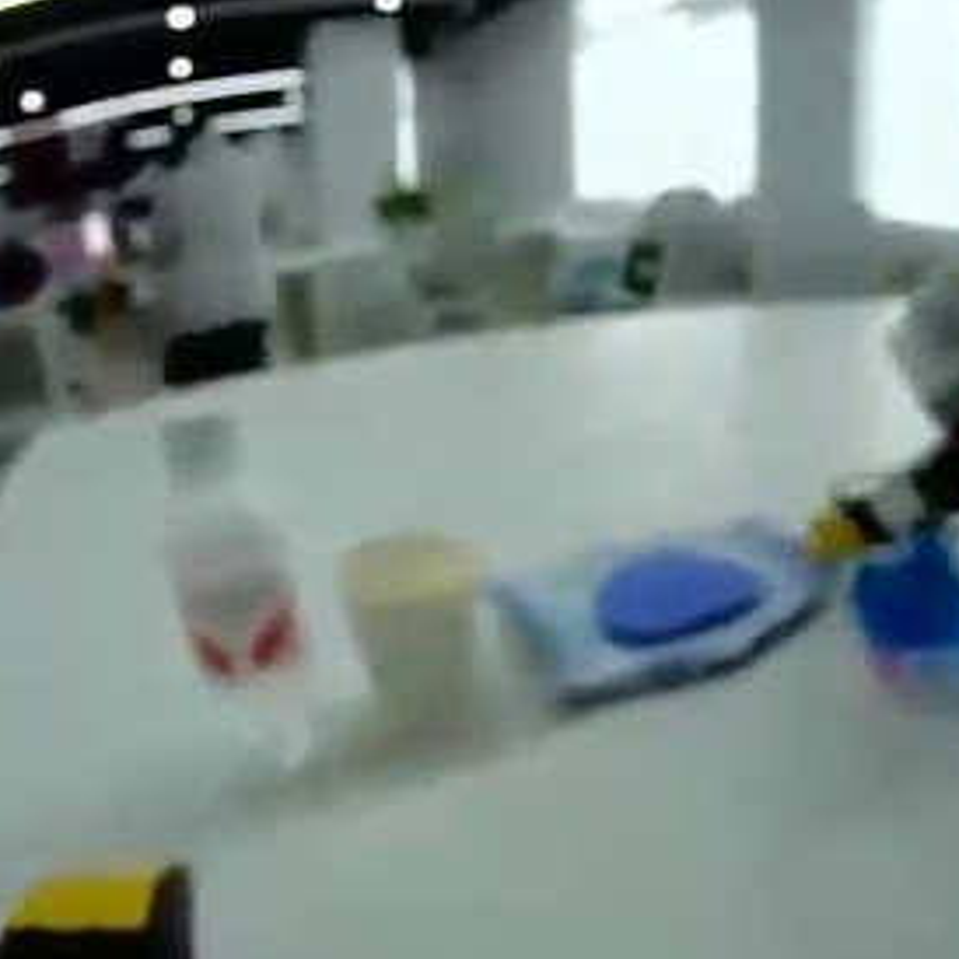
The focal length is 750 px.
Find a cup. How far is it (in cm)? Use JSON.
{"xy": [411, 582], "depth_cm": 34.0}
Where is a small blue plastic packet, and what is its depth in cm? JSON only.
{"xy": [943, 642], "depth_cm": 38.9}
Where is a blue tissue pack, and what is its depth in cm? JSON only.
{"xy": [631, 617], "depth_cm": 42.8}
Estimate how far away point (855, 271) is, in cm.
184.9
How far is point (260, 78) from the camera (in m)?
4.87
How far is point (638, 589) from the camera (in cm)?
45.5
